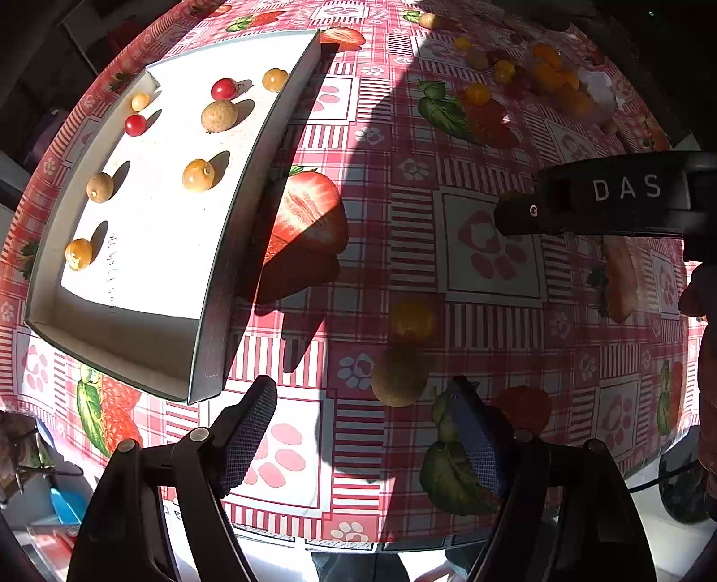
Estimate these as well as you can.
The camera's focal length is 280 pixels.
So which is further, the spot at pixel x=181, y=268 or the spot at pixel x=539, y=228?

the spot at pixel x=181, y=268

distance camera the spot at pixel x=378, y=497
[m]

0.120 metres

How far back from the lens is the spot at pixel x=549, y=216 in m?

0.093 metres

